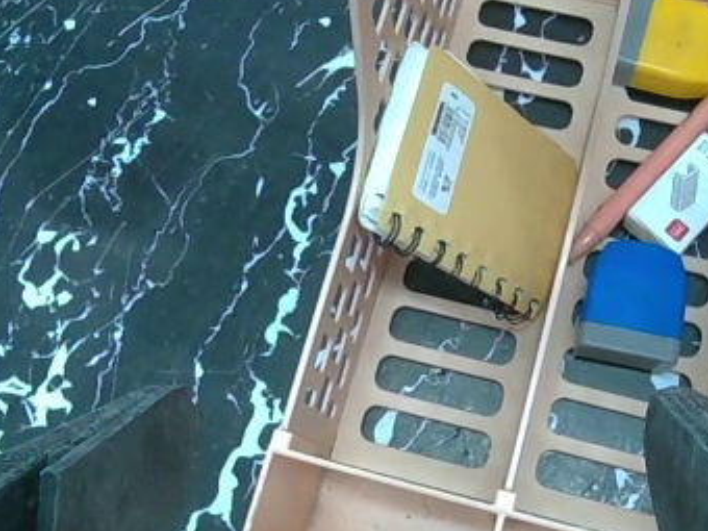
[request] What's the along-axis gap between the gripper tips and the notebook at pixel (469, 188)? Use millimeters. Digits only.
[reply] 166
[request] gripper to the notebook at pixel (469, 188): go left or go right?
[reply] right
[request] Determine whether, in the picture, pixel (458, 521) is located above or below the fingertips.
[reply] below
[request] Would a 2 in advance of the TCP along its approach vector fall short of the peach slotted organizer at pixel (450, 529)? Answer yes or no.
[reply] yes
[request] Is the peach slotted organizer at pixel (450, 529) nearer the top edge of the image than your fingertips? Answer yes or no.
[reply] no
